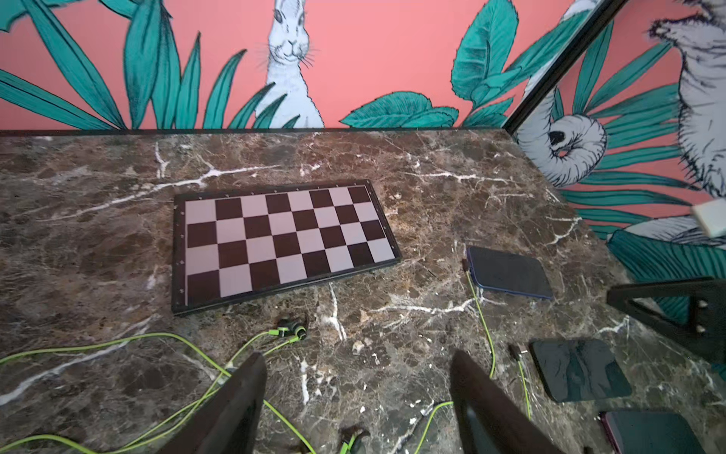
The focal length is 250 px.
closest between point x=599, y=405 and point x=474, y=129: Point x=599, y=405.
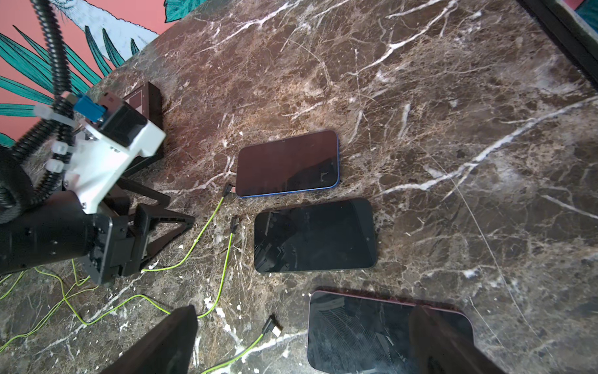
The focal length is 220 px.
closest between point x=354, y=10 and point x=267, y=275: Point x=267, y=275.
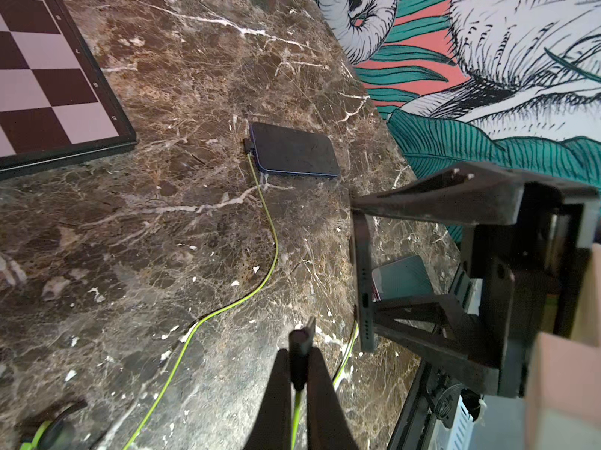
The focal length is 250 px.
closest between point x=189, y=66 and point x=592, y=141: Point x=189, y=66.
